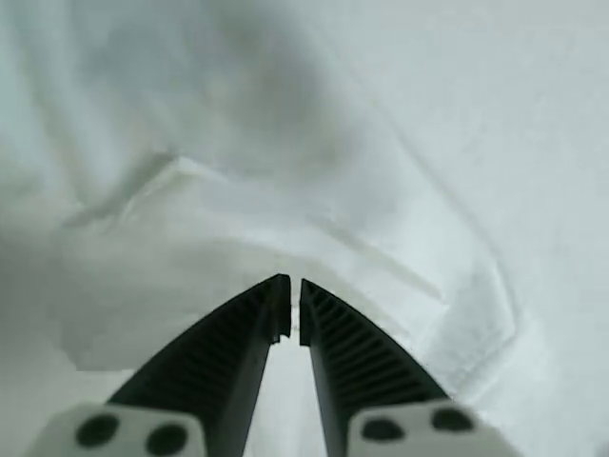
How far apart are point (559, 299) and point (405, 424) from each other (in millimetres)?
131

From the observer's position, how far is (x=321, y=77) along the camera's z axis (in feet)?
0.50

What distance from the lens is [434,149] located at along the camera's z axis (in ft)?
0.53

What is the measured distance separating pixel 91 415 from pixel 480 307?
145 mm

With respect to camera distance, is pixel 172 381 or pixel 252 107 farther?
pixel 252 107

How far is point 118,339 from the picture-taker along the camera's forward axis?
0.16m

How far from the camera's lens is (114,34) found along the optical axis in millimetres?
146

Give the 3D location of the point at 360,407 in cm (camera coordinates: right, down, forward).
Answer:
(0.9, 3.4, 8.3)

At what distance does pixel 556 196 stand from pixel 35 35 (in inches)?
7.73

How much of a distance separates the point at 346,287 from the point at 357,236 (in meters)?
0.02

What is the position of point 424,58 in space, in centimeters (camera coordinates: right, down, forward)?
(4.0, -6.1, 15.5)

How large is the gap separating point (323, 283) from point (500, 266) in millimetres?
71

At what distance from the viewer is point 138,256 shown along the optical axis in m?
0.16

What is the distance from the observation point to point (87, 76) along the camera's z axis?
0.15m

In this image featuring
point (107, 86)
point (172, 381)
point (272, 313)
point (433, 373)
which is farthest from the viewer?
point (433, 373)

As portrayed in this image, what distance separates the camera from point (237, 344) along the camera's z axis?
101mm

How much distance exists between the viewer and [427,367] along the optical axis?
0.580ft

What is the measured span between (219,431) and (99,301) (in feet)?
0.34

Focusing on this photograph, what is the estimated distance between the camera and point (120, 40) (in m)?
0.15

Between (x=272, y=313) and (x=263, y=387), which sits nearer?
(x=272, y=313)

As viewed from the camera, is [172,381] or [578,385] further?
[578,385]

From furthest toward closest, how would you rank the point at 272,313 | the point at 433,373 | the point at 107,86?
the point at 433,373
the point at 107,86
the point at 272,313

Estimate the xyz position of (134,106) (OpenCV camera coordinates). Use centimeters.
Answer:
(-6.2, -4.3, 15.0)
